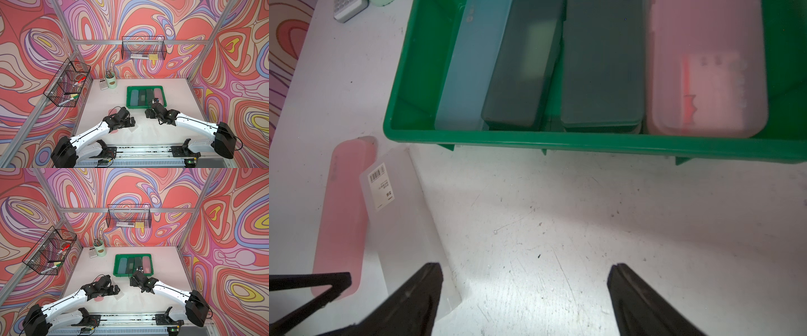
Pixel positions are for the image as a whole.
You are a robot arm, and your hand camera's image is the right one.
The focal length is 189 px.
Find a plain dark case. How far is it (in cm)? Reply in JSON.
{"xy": [600, 64], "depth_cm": 18.0}
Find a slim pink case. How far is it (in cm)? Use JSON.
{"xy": [344, 214], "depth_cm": 27.9}
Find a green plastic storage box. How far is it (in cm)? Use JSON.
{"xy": [530, 141], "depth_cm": 16.9}
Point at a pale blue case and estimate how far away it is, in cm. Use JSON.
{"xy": [472, 73], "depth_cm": 25.4}
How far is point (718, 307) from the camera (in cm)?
16.2
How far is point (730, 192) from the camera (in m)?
0.175
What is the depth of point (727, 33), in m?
0.157
